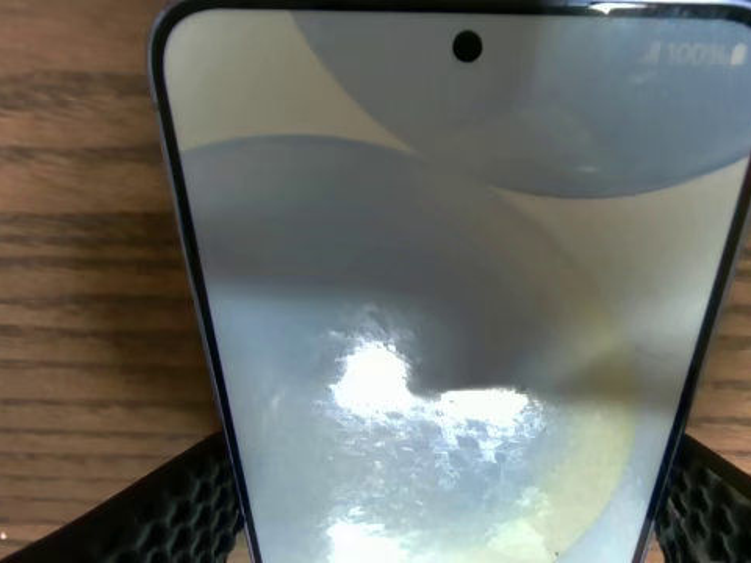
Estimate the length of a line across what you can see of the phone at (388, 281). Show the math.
True size ≈ 7.3 cm
Edge pixels: (191, 281), (728, 281)
Size in the image = 728 - 191 = 537 px
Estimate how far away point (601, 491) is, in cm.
8.5
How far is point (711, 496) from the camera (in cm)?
6.9
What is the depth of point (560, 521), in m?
0.09
